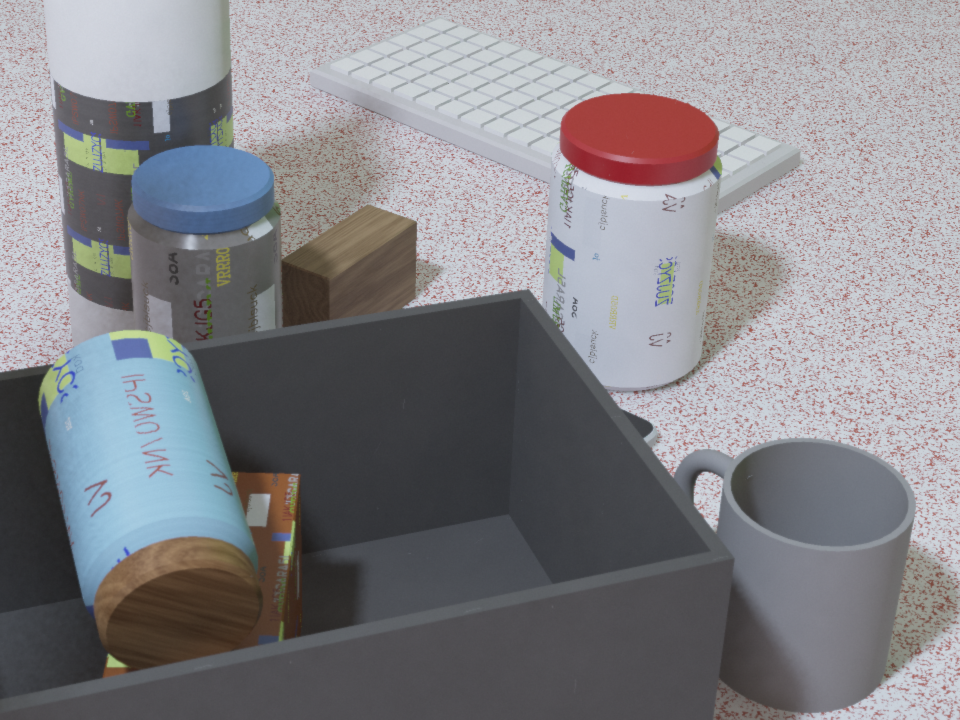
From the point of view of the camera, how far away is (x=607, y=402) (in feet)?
2.605

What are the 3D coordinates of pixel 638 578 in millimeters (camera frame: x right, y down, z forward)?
(56, 77, 699)

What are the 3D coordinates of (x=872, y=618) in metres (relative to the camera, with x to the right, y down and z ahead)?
(0.159, 0.105, 0.802)

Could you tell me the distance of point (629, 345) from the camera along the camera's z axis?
1.000 m

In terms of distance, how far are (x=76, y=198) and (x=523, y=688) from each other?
0.393 metres

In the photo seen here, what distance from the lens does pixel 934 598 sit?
0.887 meters

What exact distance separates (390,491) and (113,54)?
24.1 cm

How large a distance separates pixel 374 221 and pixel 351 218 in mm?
13

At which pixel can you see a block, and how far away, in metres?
(352, 269), 1.025 metres

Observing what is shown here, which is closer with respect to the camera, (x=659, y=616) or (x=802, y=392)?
(x=659, y=616)

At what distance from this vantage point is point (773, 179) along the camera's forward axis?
1.227 metres

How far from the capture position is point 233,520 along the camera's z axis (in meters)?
0.696

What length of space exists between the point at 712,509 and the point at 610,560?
14.0 centimetres

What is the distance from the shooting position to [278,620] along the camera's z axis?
2.407ft

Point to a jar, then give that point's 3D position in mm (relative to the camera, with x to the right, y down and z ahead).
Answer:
(205, 244), at (-125, -53, 904)

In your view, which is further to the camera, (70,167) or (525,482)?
(70,167)

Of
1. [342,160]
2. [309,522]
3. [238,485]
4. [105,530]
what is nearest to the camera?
[105,530]

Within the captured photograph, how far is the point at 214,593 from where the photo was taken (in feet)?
2.243

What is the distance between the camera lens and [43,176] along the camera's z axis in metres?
1.199
